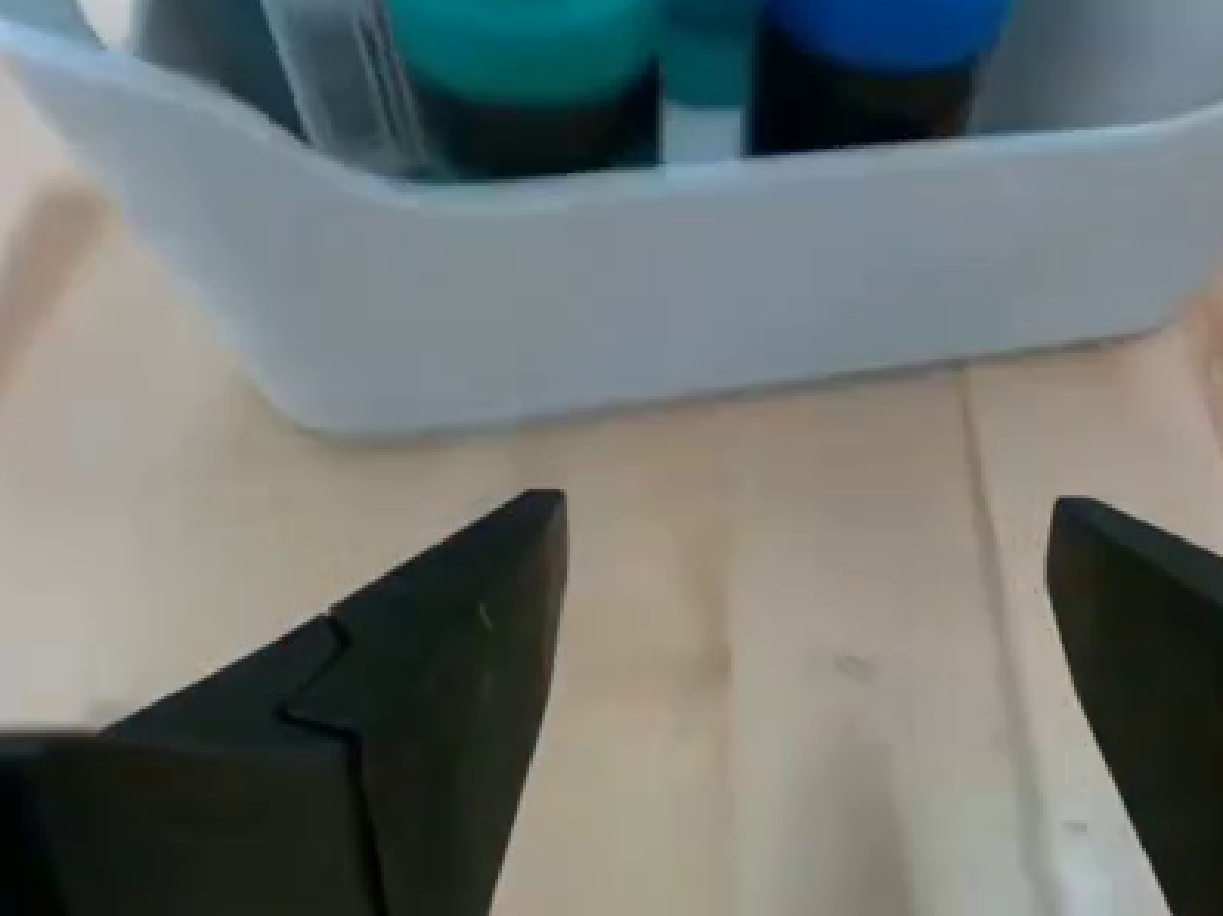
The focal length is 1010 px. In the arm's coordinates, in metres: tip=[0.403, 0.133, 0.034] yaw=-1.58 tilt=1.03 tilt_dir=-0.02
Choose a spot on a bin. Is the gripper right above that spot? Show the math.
Bin: pixel (716, 267)
Spot straight below the gripper: (779, 697)
Offset right in the image ~ -0.011 m
Offset up in the image ~ 0.044 m
Image right, in the arm's axes = (cos(yaw), sin(yaw)) = (cos(-1.58), sin(-1.58)) = (-0.009, -1.000)
Image up, in the arm's axes = (-sin(yaw), cos(yaw)) = (1.000, -0.009)
Move = offset right * image right + offset up * image up = -0.011 * (-0.009, -1.000) + 0.044 * (1.000, -0.009) = (0.044, 0.011) m
Goal = tip + move = (0.403, 0.133) + (0.044, 0.011) = (0.447, 0.144) m
Length of the move = sqrt(0.044**2 + 0.011**2) = 0.045 m
Lined up (within 0.02 m)? 0.045 >= 0.02, so no
